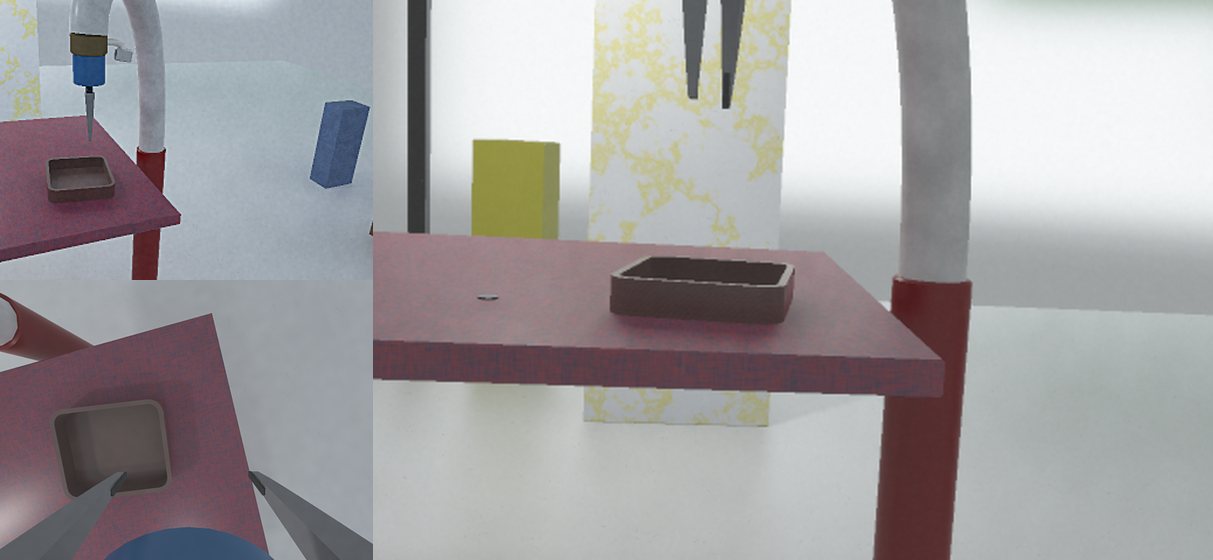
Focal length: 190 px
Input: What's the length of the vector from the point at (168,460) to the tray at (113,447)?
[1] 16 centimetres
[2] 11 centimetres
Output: 2
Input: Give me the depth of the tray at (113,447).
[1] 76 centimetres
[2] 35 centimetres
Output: 2
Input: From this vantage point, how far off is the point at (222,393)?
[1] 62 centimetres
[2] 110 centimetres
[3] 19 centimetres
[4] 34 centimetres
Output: 4
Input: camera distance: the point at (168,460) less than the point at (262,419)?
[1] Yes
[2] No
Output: 1
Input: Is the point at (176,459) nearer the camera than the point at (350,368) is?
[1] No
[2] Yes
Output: 2
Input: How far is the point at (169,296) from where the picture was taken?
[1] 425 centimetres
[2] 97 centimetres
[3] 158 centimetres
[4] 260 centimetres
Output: 2
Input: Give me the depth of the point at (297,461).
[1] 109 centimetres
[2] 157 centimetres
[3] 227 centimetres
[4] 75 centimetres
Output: 1
